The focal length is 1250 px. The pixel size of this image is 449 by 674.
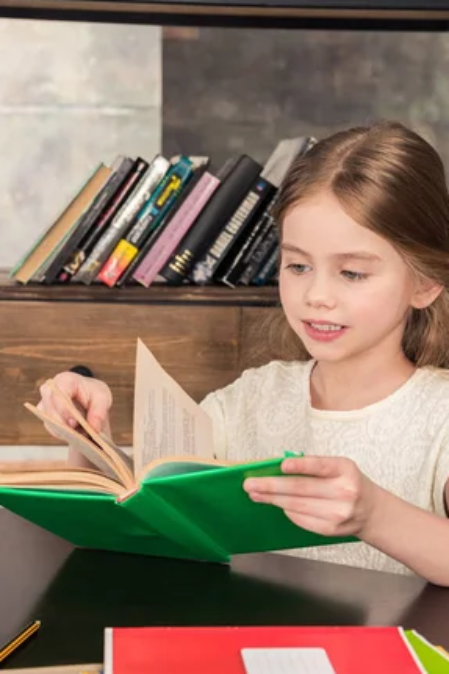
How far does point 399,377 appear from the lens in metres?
1.65

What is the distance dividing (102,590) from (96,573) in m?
0.06

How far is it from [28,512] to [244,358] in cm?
136

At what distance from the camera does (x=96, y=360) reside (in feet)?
8.41

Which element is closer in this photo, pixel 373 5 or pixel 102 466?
pixel 102 466

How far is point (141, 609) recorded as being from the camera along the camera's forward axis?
1.12 meters

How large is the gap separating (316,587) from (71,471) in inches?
10.1

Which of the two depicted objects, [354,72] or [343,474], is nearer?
[343,474]

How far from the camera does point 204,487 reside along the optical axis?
1074 mm

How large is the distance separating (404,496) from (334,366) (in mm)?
196

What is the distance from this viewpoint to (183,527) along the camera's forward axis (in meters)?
1.18

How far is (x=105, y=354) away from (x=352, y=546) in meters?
1.08

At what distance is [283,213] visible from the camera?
1.63 meters

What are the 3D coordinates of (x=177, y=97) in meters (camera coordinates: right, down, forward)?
(-0.14, -0.73, 3.84)

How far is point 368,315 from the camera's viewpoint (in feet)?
4.99

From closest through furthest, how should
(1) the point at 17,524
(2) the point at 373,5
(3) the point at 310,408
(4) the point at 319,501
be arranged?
(4) the point at 319,501
(1) the point at 17,524
(3) the point at 310,408
(2) the point at 373,5

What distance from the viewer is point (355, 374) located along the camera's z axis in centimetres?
166

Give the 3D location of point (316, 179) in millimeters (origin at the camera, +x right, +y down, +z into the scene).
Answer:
(118, -201, 1600)

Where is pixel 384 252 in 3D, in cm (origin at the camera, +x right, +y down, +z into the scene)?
(20, -10, 155)

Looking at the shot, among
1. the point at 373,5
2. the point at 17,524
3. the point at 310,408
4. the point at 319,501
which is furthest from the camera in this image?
the point at 373,5

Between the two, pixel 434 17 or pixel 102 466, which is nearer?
pixel 102 466

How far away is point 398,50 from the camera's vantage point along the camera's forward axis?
3888mm

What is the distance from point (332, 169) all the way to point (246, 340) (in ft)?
3.26
